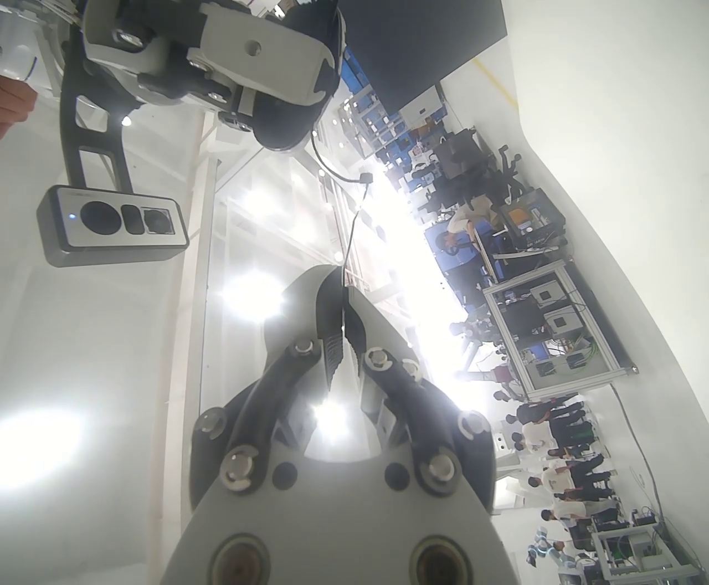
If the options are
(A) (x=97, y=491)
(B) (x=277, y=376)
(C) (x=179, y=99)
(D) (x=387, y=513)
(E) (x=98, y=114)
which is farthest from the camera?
(A) (x=97, y=491)

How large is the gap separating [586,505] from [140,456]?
628.9 cm

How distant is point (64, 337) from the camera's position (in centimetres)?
281.6

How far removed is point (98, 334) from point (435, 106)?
20.814 feet

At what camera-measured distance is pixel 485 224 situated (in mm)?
2949

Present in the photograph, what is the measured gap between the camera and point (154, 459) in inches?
128.47

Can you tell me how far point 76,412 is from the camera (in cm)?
270.2

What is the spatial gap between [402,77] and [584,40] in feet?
1.703

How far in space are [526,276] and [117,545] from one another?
5.375m

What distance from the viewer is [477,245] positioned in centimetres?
294.0

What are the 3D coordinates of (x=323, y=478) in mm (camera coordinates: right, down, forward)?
(-5, 43, 60)

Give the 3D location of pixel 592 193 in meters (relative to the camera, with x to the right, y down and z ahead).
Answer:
(0.406, -0.161, 0.408)

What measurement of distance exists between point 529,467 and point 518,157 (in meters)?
4.874

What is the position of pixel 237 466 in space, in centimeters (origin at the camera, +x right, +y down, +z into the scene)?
(-2.5, 4.1, 6.1)

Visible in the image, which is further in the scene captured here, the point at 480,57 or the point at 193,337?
the point at 193,337

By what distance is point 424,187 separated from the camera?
4.364m

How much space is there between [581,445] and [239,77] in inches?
236.55

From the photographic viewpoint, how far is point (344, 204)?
6.851 metres

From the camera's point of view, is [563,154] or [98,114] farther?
[563,154]

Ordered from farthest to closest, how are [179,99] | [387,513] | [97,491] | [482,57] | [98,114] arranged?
[97,491]
[482,57]
[98,114]
[179,99]
[387,513]

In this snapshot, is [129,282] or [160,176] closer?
[129,282]

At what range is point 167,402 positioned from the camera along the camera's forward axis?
11.851ft

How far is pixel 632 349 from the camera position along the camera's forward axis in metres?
2.039
